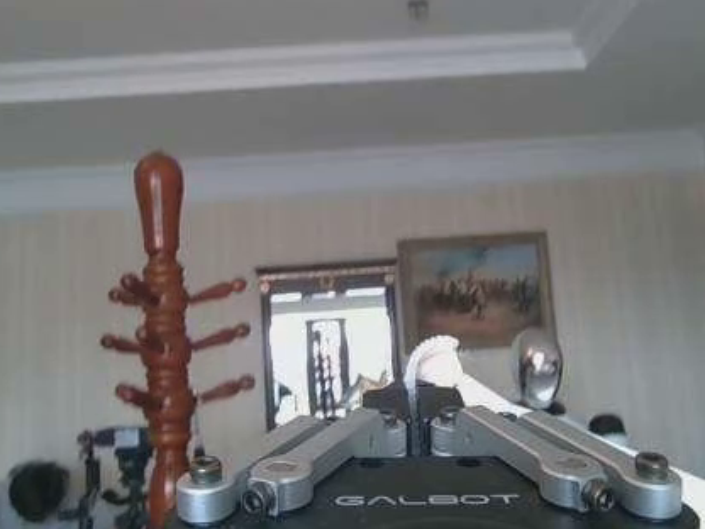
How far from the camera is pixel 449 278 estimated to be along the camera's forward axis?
140.07 inches

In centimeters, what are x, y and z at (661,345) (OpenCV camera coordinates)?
(164.5, 42.7, 350.8)

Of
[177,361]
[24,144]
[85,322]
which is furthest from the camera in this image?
[85,322]

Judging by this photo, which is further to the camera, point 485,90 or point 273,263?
point 273,263

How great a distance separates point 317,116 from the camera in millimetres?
3098

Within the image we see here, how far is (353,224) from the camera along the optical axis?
361.8 cm

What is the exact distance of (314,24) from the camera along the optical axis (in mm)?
2483

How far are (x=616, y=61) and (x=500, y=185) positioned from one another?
106.9 centimetres

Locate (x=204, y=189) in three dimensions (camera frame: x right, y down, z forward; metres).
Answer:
(-0.804, -0.413, 3.651)

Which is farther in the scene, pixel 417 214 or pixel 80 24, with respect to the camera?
pixel 417 214

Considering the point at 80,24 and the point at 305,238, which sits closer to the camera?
the point at 80,24

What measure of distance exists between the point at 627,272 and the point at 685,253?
0.337 meters

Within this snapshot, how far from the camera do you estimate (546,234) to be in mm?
3599

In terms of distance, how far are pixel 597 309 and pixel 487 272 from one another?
0.622m

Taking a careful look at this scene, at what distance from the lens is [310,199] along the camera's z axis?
3.640m

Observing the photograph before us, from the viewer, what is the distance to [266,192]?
11.967 ft

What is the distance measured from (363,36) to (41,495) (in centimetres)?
222.4

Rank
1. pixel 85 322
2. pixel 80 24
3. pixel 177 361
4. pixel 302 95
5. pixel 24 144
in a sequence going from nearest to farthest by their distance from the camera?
pixel 177 361 → pixel 80 24 → pixel 302 95 → pixel 24 144 → pixel 85 322

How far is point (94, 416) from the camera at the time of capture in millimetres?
3480

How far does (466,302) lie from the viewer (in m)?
3.539

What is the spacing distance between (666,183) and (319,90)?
207.4 cm

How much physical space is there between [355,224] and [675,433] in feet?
6.571

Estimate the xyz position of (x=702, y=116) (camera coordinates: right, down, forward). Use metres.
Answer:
(1.841, -0.781, 3.425)
